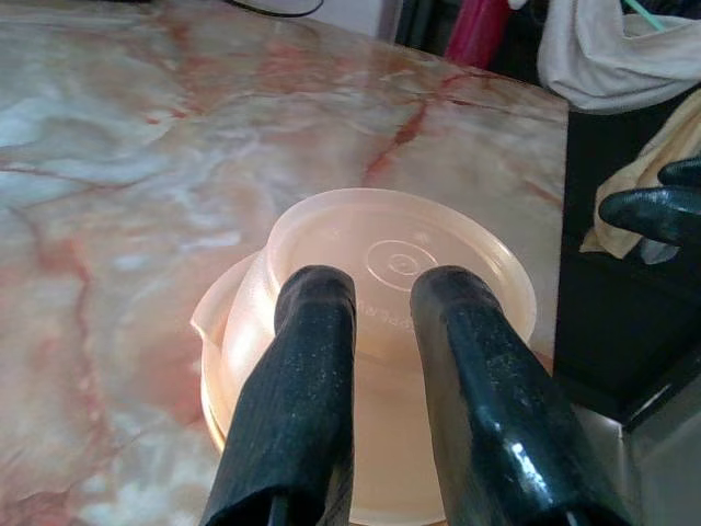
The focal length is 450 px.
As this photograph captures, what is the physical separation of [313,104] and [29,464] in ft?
1.118

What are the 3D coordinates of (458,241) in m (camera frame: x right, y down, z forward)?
(0.037, -0.007, 0.160)

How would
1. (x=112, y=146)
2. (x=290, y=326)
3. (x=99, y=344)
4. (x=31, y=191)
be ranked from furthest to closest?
(x=112, y=146), (x=31, y=191), (x=99, y=344), (x=290, y=326)

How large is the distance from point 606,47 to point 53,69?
62.2 cm

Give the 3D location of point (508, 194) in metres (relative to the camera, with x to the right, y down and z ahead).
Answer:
(0.117, -0.051, 0.337)

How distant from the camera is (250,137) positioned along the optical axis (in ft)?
1.073

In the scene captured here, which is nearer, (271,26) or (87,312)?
(87,312)

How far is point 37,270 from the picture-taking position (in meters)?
0.194

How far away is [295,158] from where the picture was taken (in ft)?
1.033

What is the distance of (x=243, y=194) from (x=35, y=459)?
0.556ft

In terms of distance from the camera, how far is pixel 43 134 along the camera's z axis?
0.917 ft

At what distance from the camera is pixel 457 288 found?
87 mm

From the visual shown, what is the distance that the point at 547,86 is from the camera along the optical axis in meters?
0.622

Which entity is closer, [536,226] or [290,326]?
[290,326]

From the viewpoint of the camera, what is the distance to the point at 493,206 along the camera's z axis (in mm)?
318

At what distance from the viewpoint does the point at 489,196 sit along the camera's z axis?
0.327m

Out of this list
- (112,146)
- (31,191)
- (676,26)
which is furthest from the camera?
(676,26)

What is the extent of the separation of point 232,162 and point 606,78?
530 mm

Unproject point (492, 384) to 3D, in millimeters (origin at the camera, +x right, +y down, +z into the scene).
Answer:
(19, 17, 61)

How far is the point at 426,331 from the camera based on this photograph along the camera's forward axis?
0.290ft

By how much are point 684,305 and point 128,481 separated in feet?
3.400

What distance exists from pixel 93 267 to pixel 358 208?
0.425ft

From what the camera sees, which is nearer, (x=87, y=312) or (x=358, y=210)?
(x=358, y=210)
